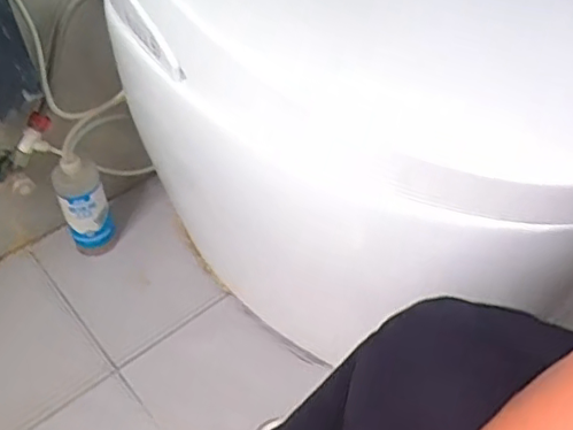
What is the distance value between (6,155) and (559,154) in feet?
2.385

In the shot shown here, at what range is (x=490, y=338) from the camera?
358 mm

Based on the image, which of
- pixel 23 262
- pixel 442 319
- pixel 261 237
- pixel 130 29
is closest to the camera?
pixel 442 319

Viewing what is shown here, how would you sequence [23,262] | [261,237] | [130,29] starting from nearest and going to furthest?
[130,29] → [261,237] → [23,262]

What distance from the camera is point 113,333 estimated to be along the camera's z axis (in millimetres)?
907

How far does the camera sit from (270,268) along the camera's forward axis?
2.700ft

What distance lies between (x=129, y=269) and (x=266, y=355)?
247 millimetres

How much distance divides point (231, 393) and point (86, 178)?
0.350m

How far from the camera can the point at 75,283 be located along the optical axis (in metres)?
0.943

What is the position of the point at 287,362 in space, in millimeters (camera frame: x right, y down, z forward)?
(1, 191, 869)

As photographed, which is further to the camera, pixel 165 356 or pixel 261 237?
pixel 165 356

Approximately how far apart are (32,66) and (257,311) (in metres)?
0.425

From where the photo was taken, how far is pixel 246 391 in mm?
846

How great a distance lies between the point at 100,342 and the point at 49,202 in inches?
8.93

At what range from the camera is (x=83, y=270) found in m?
0.962

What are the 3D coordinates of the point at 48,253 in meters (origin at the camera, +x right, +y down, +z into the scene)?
(-0.356, 0.057, 0.992)

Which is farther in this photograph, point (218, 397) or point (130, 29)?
point (218, 397)

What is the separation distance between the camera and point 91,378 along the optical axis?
87.0 cm

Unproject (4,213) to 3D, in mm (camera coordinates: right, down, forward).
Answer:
(-409, -3, 956)

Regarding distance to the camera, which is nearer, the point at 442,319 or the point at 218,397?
the point at 442,319

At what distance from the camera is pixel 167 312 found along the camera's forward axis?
927mm

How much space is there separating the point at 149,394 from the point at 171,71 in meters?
0.424

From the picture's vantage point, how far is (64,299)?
92.8 cm
